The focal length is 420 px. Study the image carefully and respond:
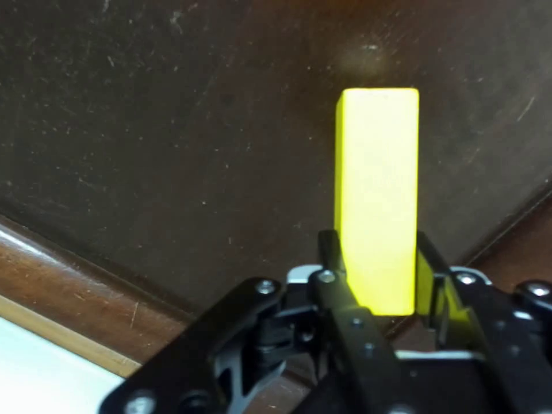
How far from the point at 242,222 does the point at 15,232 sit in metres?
0.14

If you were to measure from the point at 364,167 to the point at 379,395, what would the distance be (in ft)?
0.29

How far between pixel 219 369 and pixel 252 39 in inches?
6.14

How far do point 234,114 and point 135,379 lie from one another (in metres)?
0.15

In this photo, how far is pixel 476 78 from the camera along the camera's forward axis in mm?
194

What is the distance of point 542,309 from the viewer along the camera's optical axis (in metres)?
0.11

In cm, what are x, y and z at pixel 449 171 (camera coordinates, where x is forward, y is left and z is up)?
(21.7, -9.1, 1.9)

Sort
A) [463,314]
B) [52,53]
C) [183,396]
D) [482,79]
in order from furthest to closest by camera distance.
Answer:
[52,53] > [482,79] > [463,314] > [183,396]

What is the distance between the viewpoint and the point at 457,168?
0.22m

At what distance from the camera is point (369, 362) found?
0.08 m

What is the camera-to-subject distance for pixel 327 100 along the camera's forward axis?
8.21 inches

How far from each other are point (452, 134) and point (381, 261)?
96 mm

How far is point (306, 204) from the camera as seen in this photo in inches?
9.36

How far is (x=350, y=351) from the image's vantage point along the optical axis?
8.7 cm

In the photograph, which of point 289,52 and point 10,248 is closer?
point 289,52

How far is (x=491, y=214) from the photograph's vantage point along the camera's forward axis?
0.23 m

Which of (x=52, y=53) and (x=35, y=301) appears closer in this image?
(x=52, y=53)

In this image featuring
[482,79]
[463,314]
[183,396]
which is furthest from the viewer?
[482,79]

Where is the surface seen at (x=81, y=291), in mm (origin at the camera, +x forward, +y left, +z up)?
(266, 120, -53)

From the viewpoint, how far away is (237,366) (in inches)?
4.04

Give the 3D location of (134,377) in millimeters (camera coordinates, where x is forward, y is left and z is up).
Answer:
(87, 29, -35)

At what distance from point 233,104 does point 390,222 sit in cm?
10.8
